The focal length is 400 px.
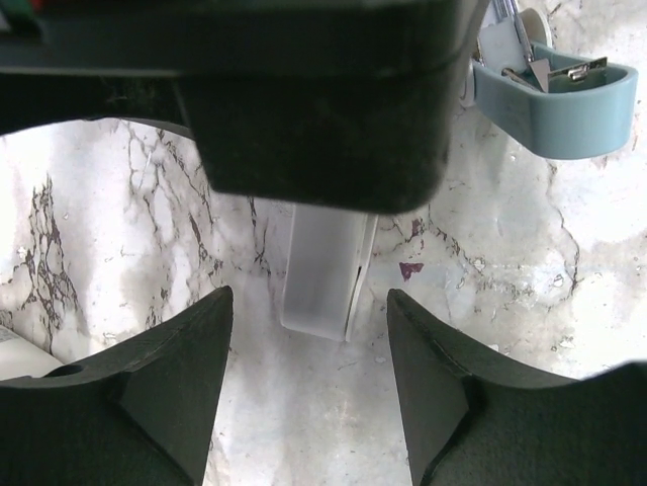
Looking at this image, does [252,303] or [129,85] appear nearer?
[129,85]

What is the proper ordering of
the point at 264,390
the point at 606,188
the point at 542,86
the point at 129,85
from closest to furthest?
the point at 129,85
the point at 542,86
the point at 606,188
the point at 264,390

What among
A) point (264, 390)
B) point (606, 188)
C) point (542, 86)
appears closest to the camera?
point (542, 86)

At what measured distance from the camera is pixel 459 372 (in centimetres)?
7.4

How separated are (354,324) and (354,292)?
2.8 centimetres

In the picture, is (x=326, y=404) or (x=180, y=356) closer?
(x=180, y=356)

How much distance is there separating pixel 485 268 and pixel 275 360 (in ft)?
0.311

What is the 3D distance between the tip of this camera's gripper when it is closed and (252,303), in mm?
34

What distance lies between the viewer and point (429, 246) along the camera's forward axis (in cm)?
15.8

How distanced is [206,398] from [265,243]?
72mm

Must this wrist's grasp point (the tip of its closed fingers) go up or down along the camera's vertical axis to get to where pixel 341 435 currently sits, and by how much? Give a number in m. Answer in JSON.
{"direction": "down", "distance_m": 0.061}

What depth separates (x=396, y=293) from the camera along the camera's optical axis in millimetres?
140

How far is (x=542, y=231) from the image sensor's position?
5.96 inches

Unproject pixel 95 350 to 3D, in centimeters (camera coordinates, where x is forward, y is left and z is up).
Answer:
(18.4, 10.8, -4.8)

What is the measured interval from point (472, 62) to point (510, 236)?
66 mm

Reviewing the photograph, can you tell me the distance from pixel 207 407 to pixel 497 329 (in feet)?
0.363

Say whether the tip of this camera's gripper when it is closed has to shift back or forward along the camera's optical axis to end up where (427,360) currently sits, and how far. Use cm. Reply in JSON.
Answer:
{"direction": "back", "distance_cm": 6.1}

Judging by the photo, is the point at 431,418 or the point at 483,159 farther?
the point at 483,159

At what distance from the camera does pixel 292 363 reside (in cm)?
16.9

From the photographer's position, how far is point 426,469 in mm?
90

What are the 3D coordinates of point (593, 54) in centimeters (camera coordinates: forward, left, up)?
(14.6, -10.0, 7.2)

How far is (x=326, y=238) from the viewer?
12.2 cm

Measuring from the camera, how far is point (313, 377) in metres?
0.168

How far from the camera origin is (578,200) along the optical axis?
14.9cm

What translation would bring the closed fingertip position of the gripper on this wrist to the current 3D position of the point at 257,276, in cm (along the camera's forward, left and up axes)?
(2.1, 2.3, 0.6)

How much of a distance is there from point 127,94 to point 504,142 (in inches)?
5.23

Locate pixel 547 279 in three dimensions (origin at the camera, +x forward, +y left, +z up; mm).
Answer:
(152, -85, -12)
